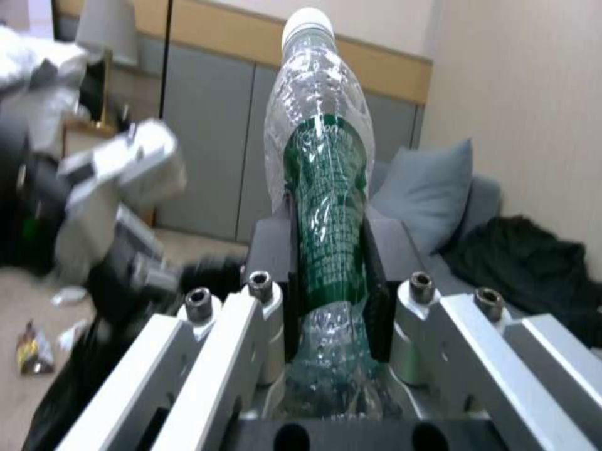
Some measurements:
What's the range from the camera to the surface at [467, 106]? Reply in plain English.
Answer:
Approximately 1.52 m.
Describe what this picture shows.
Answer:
A robot gripper holds a clear bottle with a green label in a room with a grey cushioned seat, a lamp and another blurry robot arm in the background.
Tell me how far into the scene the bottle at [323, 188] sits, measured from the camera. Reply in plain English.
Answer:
Approximately 0.11 m.
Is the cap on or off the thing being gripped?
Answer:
The cap is on
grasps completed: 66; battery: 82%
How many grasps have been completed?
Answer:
66 grasps have been completed.
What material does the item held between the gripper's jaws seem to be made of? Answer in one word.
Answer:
Plastic
